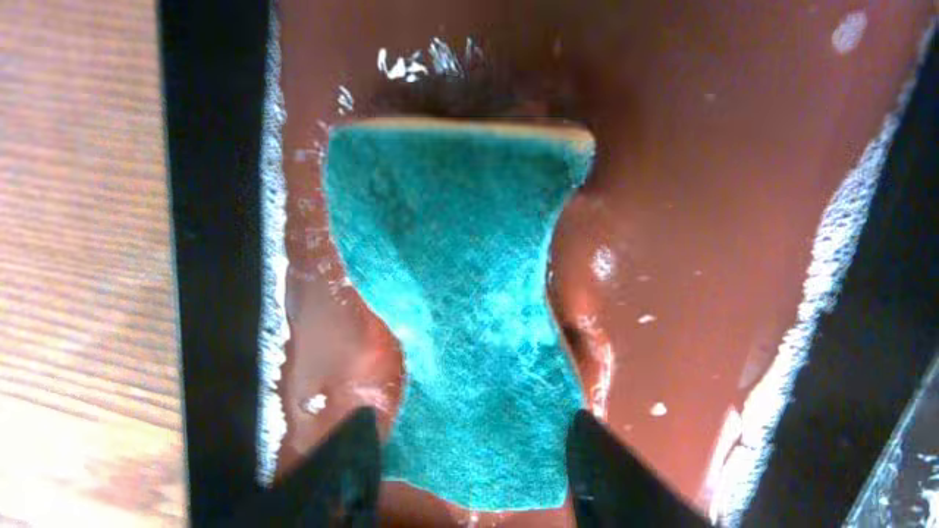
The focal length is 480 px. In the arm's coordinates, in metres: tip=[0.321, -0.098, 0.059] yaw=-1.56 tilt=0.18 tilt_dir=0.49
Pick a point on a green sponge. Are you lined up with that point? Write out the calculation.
Green sponge: at (455, 323)
Going straight down, the gripper lands at: (479, 361)
Gap right in the image: about -0.007 m
Gap up in the image: about 0.010 m
Image right, in the arm's axes = (cos(yaw), sin(yaw)) = (cos(-1.56), sin(-1.56)) = (0.011, -1.000)
Image up, in the arm's axes = (-sin(yaw), cos(yaw)) = (1.000, 0.011)
Move = gap right * image right + gap up * image up = -0.007 * (0.011, -1.000) + 0.010 * (1.000, 0.011) = (0.010, 0.007) m
Goal = tip + move = (0.321, -0.098) + (0.010, 0.007) = (0.331, -0.091) m
Length of the move = sqrt(0.010^2 + 0.007^2) = 0.012 m
Lined up (within 0.02 m)? 0.012 < 0.02, so yes
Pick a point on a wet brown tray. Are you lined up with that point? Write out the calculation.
Wet brown tray: at (704, 220)
Going straight down, the gripper lands at: (479, 361)
Gap right in the image: about 0.062 m
Gap up in the image: about 0.032 m
Image right, in the arm's axes = (cos(yaw), sin(yaw)) = (cos(-1.56), sin(-1.56)) = (0.011, -1.000)
Image up, in the arm's axes = (-sin(yaw), cos(yaw)) = (1.000, 0.011)
Move = gap right * image right + gap up * image up = 0.062 * (0.011, -1.000) + 0.032 * (1.000, 0.011) = (0.033, -0.062) m
Goal = tip + move = (0.321, -0.098) + (0.033, -0.062) = (0.354, -0.160) m
Length of the move = sqrt(0.033^2 + (-0.062)^2) = 0.070 m
Lined up (within 0.02 m)? 0.070 >= 0.02, so no
